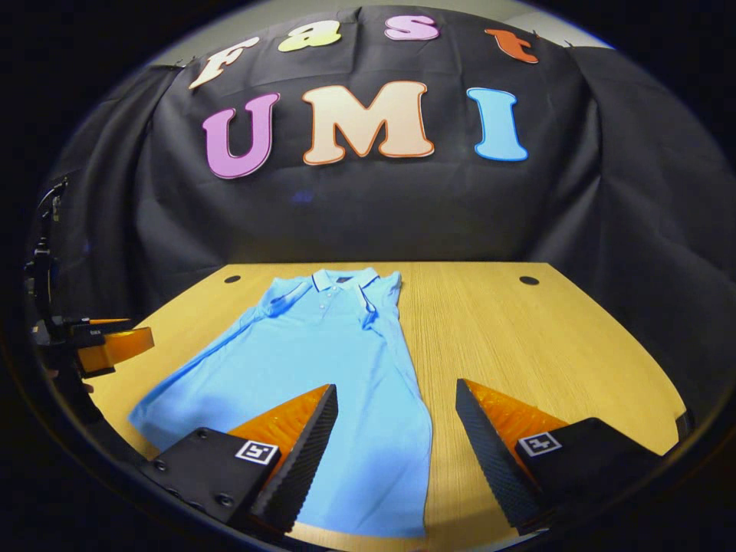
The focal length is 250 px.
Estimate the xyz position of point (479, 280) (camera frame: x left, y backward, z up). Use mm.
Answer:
(-283, -579, -11)

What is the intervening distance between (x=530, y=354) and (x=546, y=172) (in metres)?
0.644

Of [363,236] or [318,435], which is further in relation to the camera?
[363,236]

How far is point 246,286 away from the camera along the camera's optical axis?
63.9 cm

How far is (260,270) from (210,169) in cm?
41.7

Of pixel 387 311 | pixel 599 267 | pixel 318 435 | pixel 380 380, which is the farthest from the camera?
pixel 599 267

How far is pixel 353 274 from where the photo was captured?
25.76 inches

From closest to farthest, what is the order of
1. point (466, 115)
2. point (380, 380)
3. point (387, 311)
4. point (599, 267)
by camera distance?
point (380, 380), point (387, 311), point (466, 115), point (599, 267)

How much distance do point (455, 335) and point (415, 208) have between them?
42.4 centimetres

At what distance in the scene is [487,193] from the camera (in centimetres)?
60.7

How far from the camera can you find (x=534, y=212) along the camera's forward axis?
615 millimetres

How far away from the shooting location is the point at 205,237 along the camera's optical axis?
710 mm

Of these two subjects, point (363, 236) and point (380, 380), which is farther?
point (363, 236)

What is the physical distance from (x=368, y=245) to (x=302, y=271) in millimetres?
215

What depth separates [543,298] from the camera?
45.9 cm

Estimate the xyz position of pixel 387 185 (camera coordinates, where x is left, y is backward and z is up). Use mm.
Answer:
(-49, -631, 281)

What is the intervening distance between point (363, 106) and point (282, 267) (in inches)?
23.83

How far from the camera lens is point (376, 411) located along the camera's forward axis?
10.36 inches

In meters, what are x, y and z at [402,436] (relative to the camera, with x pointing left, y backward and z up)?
(-0.033, -0.222, -0.209)

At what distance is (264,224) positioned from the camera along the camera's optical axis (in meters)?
0.709

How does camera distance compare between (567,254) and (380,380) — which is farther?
(567,254)

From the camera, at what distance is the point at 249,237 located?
72.8 centimetres

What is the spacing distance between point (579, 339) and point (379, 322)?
387mm
